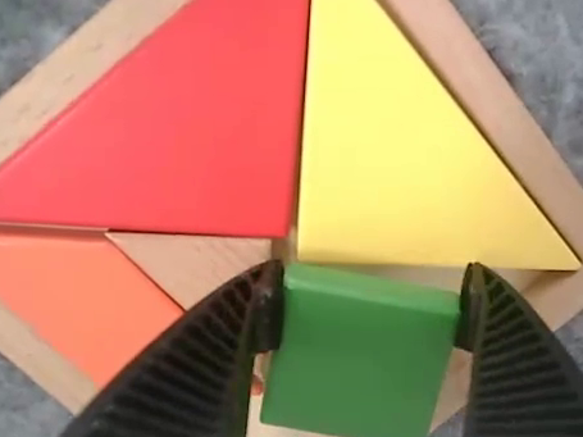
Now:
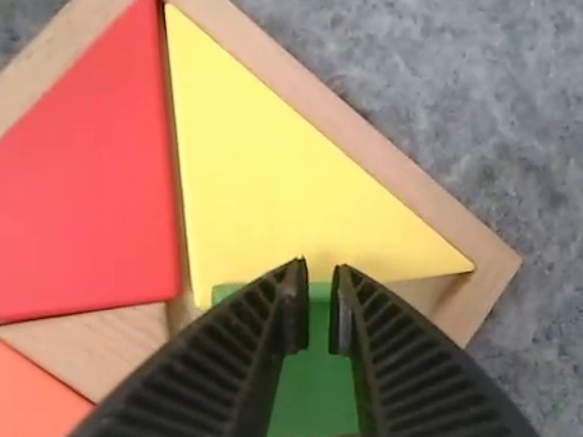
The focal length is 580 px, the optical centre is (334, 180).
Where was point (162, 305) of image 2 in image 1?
[268, 242]
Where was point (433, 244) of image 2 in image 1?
[546, 230]
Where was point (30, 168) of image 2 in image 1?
[161, 81]
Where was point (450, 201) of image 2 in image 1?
[576, 190]
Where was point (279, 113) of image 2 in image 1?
[421, 65]
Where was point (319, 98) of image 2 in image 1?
[467, 54]
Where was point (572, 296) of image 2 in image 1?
out of view
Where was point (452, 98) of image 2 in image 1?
out of view
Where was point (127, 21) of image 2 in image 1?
out of view
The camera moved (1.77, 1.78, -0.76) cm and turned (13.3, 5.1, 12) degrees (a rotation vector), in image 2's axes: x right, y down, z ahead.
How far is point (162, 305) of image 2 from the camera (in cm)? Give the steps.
Match in image 1: (268, 242)
Lens distortion: small
Without the rotation = (268, 242) rotated by (-13.3, -5.1, -12) degrees = (240, 405)
Parallax in y = 405 - 305 = 100 px
Pixels from centre = 405 - 180 = 225 px
Depth = (focal length * move down - pixels from centre * move ahead) / parallax = (580 * 1.78 - 225 * (-0.76)) / 100 = (1032.4 - (-171)) / 100 = 1203.4 / 100 = 12.0 cm
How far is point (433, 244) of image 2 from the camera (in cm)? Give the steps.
Match in image 1: (546, 230)
Lens distortion: small
Without the rotation = (546, 230) rotated by (-13.3, -5.1, -12) degrees = (516, 325)
Parallax in x = 516 - 433 = 83 px
Pixels from centre = 516 - 334 = 182 px
Depth = (focal length * move right - pixels from centre * move ahead) / parallax = (580 * 1.77 - 182 * (-0.76)) / 83 = (1026.6 - (-138.32)) / 83 = 1164.92 / 83 = 14.0 cm
